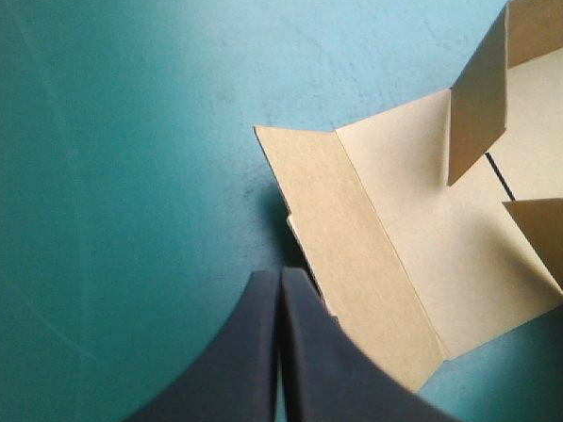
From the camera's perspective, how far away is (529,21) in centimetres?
30.9

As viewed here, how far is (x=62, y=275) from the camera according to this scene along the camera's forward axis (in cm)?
33.4

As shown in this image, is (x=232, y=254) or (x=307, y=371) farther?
(x=232, y=254)

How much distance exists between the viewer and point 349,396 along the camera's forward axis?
6.7 cm

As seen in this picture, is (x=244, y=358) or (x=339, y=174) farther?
(x=339, y=174)

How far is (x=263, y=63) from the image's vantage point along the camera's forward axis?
381 millimetres

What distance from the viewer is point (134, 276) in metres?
0.34

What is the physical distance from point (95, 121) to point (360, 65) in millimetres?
219

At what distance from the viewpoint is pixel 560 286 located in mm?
333

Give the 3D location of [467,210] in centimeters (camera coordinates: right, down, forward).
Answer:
(13.7, -0.1, 34.9)

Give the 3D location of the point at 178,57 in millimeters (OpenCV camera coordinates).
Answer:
(-85, -127, 378)

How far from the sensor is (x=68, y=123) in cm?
36.0

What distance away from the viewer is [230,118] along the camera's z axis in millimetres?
368

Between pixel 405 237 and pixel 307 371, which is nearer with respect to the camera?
pixel 307 371

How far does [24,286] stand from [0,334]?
34 mm

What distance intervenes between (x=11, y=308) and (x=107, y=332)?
0.225 feet

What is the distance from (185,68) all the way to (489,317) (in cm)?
29.7

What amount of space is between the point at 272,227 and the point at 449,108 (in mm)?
171

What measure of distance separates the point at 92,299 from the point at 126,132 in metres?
0.13

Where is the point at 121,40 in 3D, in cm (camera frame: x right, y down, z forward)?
(-13.3, -14.1, 37.9)

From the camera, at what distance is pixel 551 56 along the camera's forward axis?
378 millimetres
